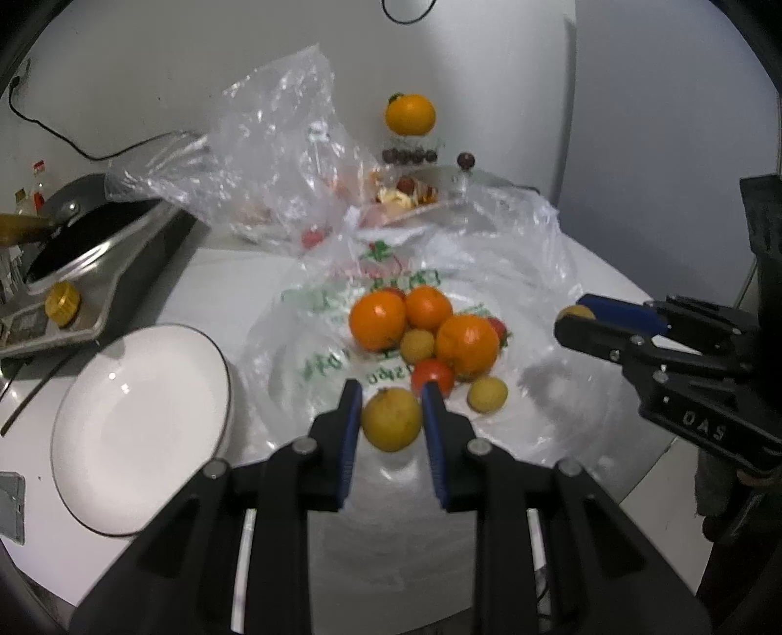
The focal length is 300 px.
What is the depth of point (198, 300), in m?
0.282
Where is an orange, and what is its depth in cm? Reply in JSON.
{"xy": [376, 320], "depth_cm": 20.9}
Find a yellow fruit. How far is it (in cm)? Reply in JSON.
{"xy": [392, 417], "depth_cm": 10.5}
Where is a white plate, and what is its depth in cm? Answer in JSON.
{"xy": [142, 415], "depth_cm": 15.9}
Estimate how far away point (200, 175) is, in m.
0.326
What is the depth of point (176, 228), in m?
0.341
